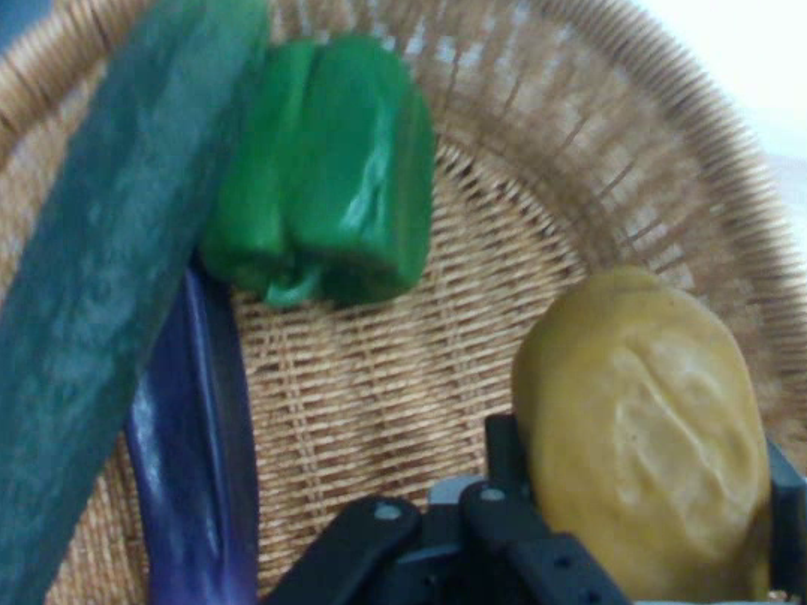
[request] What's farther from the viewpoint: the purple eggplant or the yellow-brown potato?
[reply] the purple eggplant
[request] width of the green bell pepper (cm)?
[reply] roughly 6.9 cm
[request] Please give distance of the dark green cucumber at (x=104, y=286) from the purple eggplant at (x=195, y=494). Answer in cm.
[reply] roughly 8.1 cm
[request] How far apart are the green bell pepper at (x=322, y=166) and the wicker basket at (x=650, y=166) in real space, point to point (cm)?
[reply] roughly 10.6 cm
